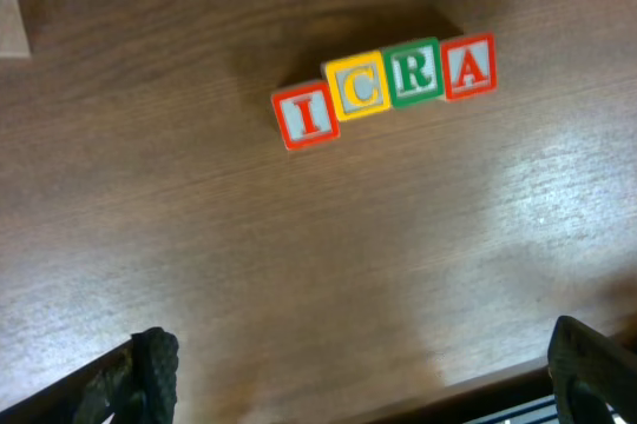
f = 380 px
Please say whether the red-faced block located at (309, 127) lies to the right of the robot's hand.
no
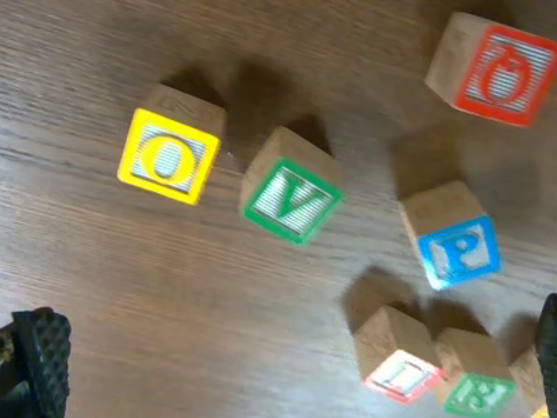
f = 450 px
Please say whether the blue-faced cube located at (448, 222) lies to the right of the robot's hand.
yes
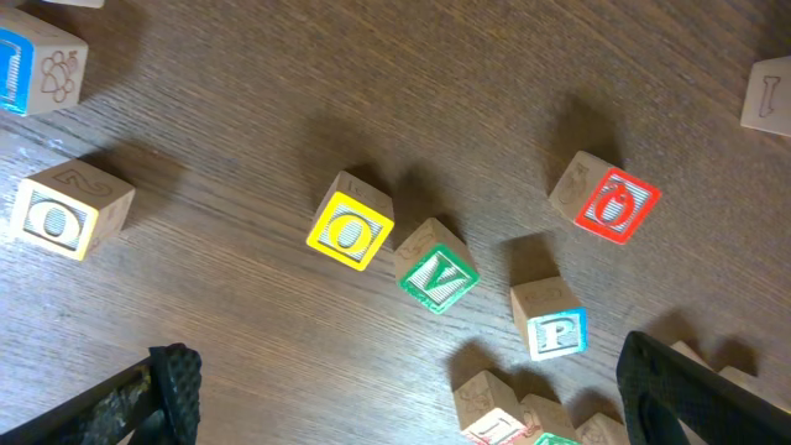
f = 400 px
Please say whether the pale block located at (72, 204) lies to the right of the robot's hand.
no
